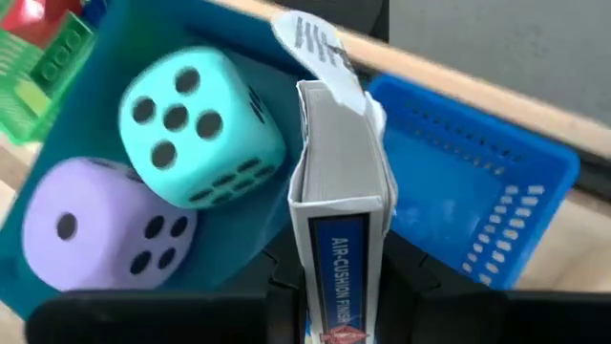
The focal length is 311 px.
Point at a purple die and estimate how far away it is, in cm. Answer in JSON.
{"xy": [100, 230], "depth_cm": 18.3}
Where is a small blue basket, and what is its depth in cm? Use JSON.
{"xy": [477, 202], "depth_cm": 20.7}
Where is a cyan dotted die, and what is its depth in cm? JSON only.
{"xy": [196, 125], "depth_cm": 17.8}
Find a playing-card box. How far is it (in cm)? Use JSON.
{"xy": [339, 192], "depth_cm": 6.1}
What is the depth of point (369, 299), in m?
0.077
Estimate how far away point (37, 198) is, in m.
0.200
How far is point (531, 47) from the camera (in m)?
0.970
